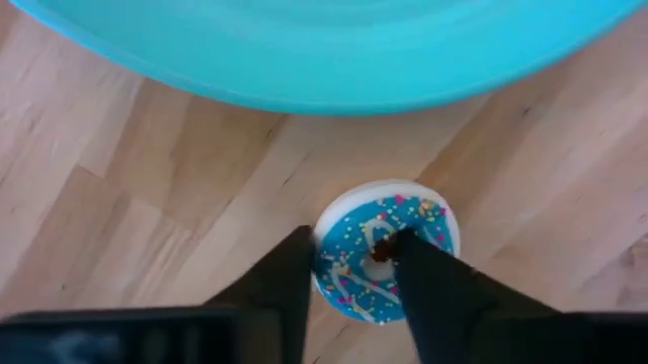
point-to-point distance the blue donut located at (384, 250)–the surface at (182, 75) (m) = 0.08
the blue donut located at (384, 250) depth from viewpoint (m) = 0.11
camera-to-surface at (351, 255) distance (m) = 0.10
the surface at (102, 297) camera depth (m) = 0.12
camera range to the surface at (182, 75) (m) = 0.07
